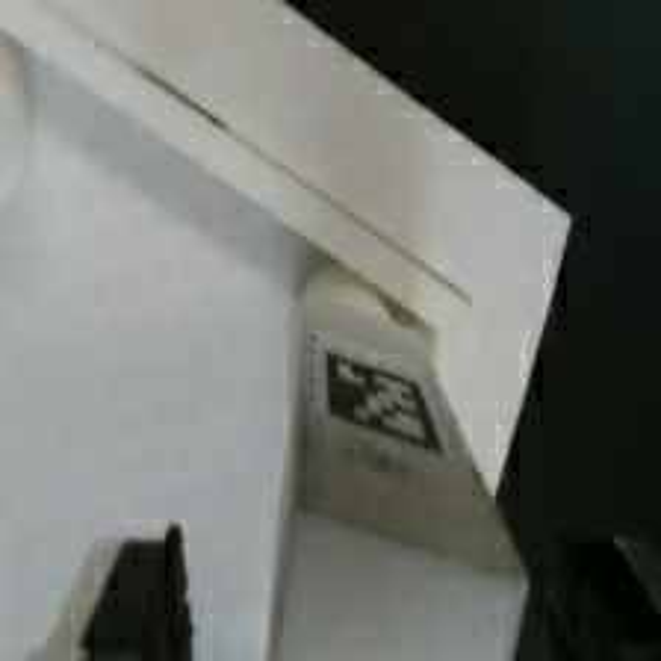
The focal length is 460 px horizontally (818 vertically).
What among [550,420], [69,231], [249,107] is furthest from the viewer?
[550,420]

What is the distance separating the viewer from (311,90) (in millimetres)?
113

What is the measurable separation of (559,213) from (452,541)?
0.266ft

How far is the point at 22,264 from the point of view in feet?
0.459

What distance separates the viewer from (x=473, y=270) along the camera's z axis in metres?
0.123

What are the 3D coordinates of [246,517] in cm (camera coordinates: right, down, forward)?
(-3.0, 3.6, 15.7)

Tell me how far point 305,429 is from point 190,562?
10.3 cm

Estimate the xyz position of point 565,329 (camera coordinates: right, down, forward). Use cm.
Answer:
(7.7, 0.1, 15.7)

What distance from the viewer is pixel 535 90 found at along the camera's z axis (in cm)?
14.5

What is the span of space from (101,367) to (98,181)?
3.2 centimetres

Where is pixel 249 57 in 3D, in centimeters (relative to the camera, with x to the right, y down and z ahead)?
(-2.0, -3.6, 11.1)

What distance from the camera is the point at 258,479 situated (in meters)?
0.155

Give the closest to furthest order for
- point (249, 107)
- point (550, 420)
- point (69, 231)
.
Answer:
point (249, 107), point (69, 231), point (550, 420)

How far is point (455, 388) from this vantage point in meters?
0.127

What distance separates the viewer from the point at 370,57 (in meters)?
0.140

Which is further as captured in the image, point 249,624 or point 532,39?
point 249,624

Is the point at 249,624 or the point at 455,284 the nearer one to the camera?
the point at 455,284

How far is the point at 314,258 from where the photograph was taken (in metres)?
0.145

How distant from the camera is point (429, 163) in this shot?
0.118 metres

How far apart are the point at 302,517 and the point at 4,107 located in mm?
122

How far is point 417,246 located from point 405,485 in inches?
2.31

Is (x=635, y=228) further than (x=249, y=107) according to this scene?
Yes

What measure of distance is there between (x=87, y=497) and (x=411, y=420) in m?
0.118
